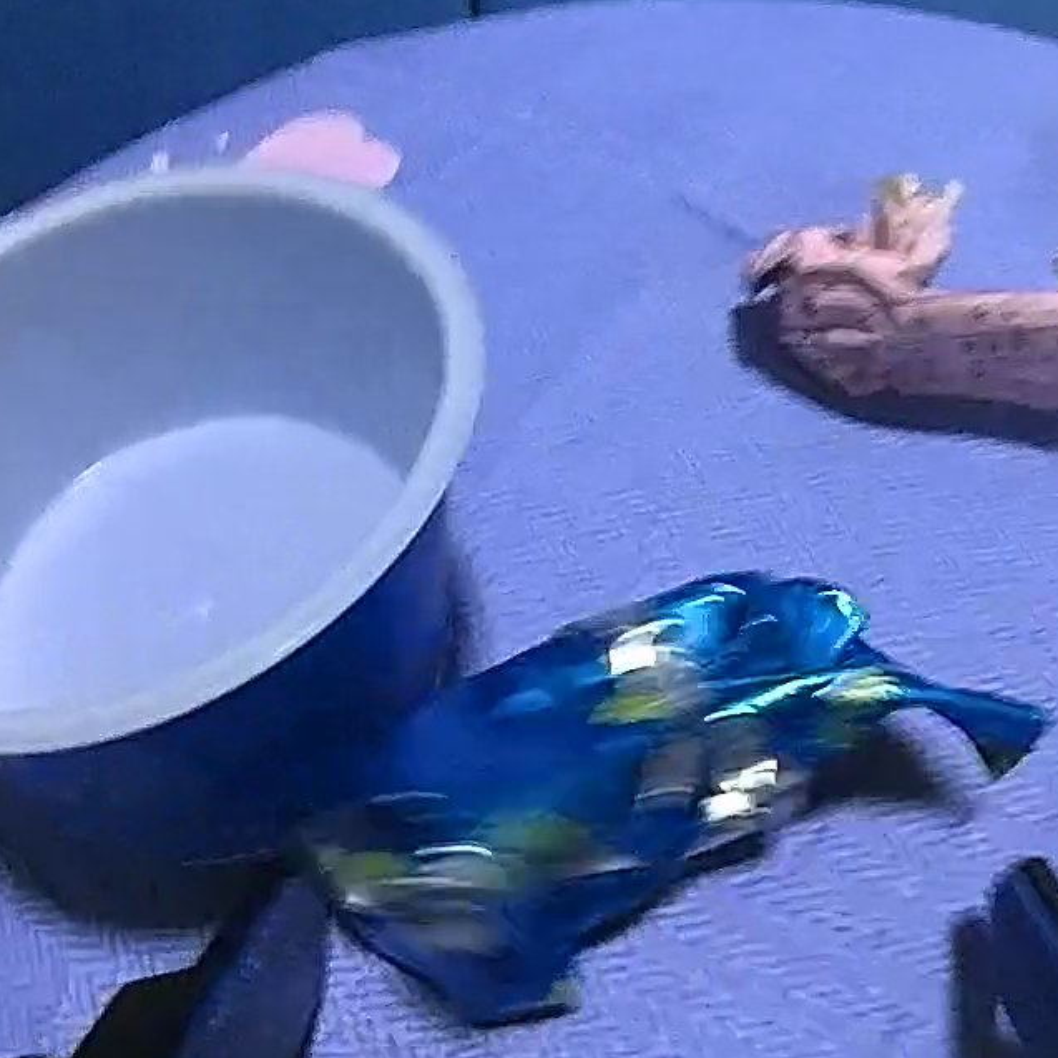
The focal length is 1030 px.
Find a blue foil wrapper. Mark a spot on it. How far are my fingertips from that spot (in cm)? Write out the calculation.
Where the fingertips would meet: pixel (651, 891), depth ≈ 13.1 cm
Blue foil wrapper: pixel (560, 784), depth ≈ 10.3 cm
Forward = object depth - fingertip depth = 10.3 - 13.1 = -2.8 cm
Right of the fingertips ≈ -0.9 cm
Down from the fingertips ≈ -1.8 cm
Total distance = √(forward² + right² + down²) = √((-2.8)² + (-0.9)² + (-1.8)²) = 3.4 cm
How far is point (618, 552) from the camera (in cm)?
14.8
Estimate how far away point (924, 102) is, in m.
0.231
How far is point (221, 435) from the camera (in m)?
0.128
